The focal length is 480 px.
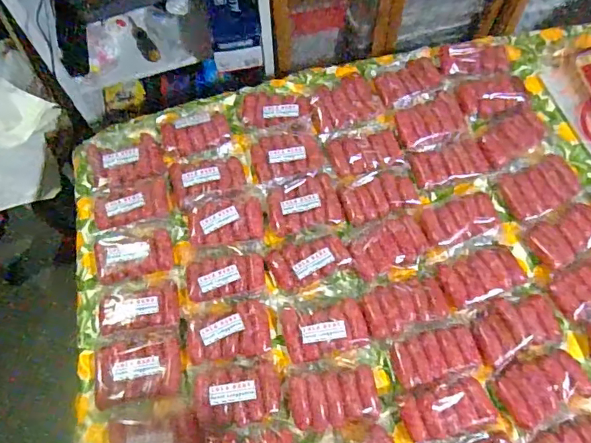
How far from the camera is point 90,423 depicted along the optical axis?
729 mm

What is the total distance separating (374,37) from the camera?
1.243m

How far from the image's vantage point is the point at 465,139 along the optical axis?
903 millimetres

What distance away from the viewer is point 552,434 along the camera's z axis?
717 mm

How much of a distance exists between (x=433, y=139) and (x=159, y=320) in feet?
1.916

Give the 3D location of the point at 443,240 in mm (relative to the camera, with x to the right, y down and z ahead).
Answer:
(250, 31, 833)

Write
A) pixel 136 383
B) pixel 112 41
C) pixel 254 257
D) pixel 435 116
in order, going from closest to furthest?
pixel 136 383 → pixel 254 257 → pixel 435 116 → pixel 112 41

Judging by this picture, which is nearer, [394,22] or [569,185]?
[569,185]

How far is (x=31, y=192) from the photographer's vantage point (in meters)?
1.122

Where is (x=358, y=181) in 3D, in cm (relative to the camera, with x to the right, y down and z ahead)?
(11.3, -7.5, 88.4)

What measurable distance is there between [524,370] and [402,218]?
11.59 inches

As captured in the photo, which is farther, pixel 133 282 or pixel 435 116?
pixel 435 116

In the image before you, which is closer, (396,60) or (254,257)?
(254,257)

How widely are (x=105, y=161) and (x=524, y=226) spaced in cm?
75.9

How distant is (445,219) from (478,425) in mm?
324

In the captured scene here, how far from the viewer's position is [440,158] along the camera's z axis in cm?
89.0

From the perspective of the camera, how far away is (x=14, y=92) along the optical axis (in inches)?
38.81

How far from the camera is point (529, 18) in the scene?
1224mm

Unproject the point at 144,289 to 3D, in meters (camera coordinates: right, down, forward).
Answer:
(-0.254, 0.114, 0.804)

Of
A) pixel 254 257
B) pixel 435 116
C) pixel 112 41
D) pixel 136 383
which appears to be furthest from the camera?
pixel 112 41

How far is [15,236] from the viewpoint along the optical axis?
150.2 cm

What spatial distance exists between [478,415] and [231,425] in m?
0.364

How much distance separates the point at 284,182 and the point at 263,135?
0.369 ft
